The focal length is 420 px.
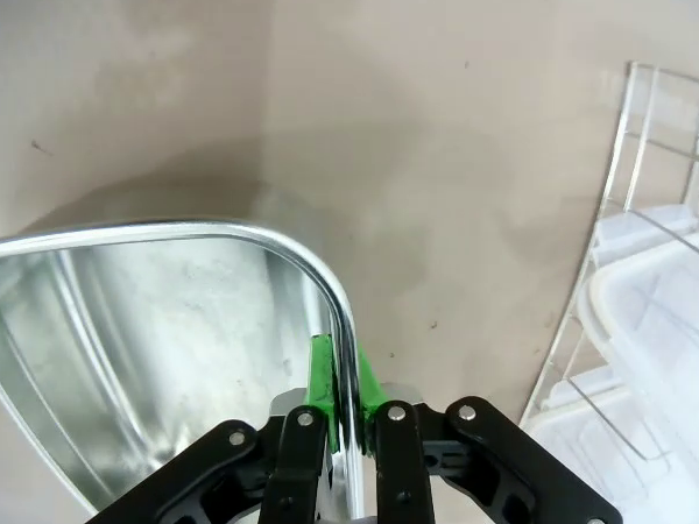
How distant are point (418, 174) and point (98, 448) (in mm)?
210

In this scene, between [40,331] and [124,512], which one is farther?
[40,331]

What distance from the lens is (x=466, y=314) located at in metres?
0.206

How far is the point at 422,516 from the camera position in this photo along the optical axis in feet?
0.229

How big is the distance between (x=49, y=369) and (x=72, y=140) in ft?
0.355

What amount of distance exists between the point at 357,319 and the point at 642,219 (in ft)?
0.599

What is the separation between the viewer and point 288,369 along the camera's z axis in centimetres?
18.8

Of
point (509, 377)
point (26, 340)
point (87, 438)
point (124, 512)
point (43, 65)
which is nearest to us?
point (124, 512)

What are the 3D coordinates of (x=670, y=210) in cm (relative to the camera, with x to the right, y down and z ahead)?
(21.0, -3.6, 22.0)

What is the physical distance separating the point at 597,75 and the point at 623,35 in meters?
0.033

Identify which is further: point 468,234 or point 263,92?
point 468,234

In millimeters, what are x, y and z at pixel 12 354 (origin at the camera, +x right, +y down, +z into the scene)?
(-157, 42, 148)

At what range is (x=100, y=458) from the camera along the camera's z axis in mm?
182

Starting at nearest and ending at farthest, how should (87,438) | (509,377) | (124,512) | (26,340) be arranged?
(124,512), (26,340), (87,438), (509,377)

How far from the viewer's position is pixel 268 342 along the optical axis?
18.1 cm

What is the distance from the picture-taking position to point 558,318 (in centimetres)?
22.7

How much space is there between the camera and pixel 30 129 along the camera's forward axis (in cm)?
12.3

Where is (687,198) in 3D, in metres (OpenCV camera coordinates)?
(0.234, -0.046, 0.224)

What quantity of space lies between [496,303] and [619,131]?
11.7 centimetres

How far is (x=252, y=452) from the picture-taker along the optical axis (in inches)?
3.64

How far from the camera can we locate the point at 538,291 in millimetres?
214

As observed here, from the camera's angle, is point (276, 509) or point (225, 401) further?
point (225, 401)

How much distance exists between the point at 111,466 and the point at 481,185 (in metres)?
0.238
